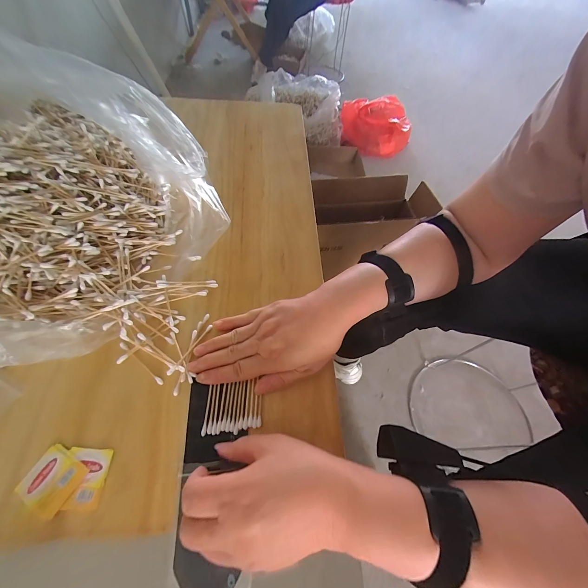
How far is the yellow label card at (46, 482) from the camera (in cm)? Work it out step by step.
Edge pixels: (73, 455), (29, 509)
True span: about 6.2 cm
Span in pixels = sqrt((73 - 29)^2 + (509 - 455)^2) = 70 px
Focal length: about 260 px
Distance from the camera = focal length * true span / span in pixels = 260 * 6.2 / 70 = 23.0 cm
